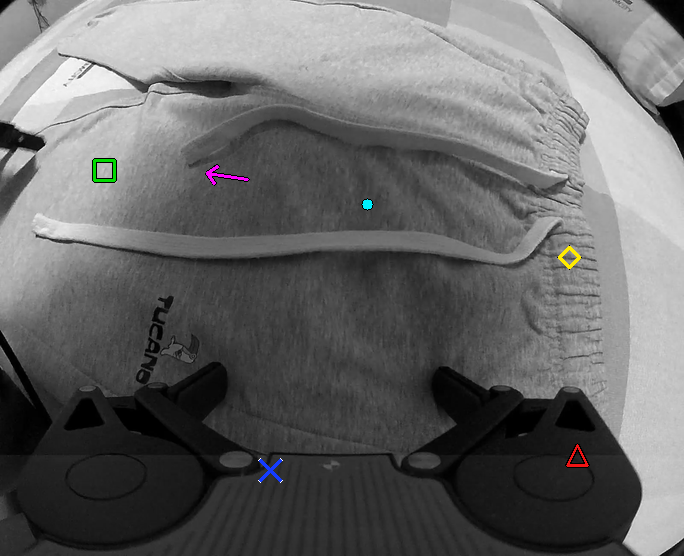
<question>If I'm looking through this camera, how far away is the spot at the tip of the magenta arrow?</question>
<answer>Depth: 177 millimetres.</answer>
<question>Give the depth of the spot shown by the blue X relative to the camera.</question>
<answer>It's about 54 millimetres away.</answer>
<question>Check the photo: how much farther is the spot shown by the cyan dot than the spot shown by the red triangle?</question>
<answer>121 millimetres, approximately.</answer>
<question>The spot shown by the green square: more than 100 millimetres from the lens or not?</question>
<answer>Yep.</answer>
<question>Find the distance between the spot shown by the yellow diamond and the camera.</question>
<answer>Roughly 158 millimetres.</answer>
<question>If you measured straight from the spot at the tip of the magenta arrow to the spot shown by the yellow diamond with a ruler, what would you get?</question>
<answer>Just about 231 millimetres.</answer>
